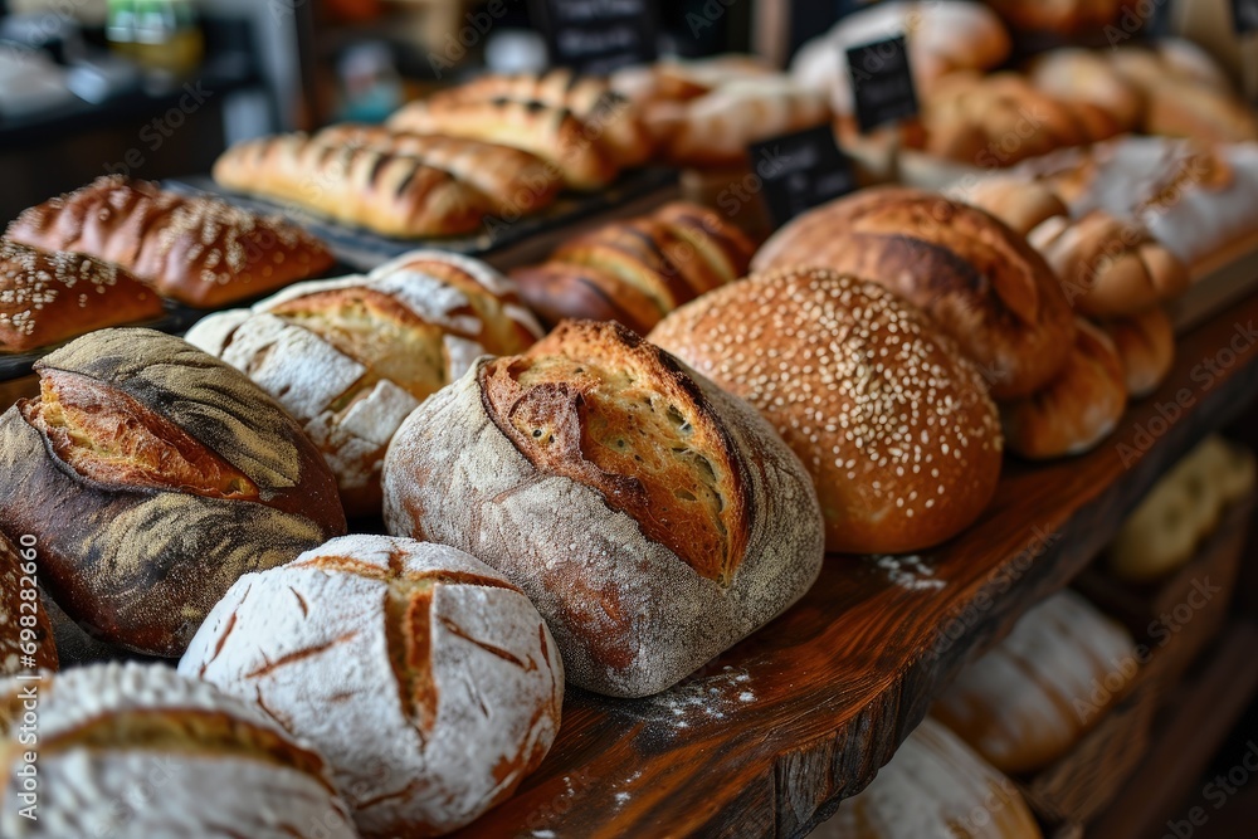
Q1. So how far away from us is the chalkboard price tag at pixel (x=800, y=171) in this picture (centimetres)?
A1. about 130.9 centimetres

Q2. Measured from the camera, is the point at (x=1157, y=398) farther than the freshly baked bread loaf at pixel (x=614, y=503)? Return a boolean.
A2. true

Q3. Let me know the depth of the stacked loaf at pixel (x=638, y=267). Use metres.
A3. about 1.147 metres

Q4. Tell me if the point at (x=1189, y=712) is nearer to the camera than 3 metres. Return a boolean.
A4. true

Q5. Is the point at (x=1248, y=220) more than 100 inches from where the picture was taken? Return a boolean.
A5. false

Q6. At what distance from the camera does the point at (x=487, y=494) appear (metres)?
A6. about 0.857 metres

